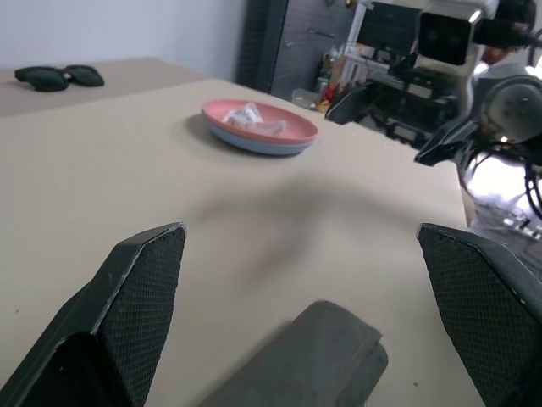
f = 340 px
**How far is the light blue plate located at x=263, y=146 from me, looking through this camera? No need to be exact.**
47 cm

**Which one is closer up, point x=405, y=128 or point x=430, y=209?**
point x=405, y=128

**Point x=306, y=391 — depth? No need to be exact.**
18 cm

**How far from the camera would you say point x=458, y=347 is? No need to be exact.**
8 cm

